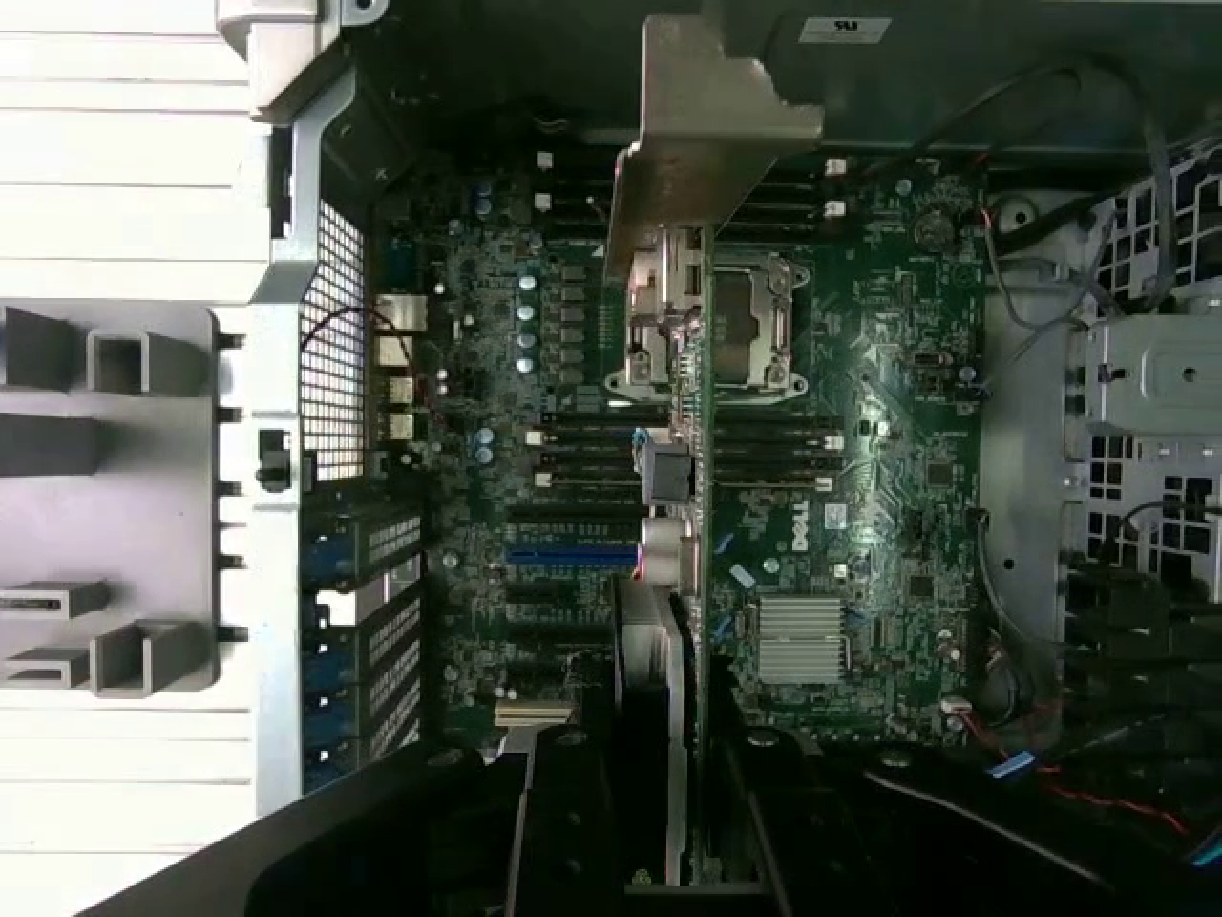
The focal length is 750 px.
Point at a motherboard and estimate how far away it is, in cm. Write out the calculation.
Position in the image: (816, 396)
Edge pixels: (396, 455), (978, 443)
Size in pixels = √((978 − 396)² + (455 − 443)²) = 582 px
True size ≈ 29.7 cm
Distance = focal length × true size ÷ size in pixels = 750 × 29.7 ÷ 582 = 38.3 cm
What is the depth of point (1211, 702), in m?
0.310
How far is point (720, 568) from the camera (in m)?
0.388
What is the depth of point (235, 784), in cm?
41.0
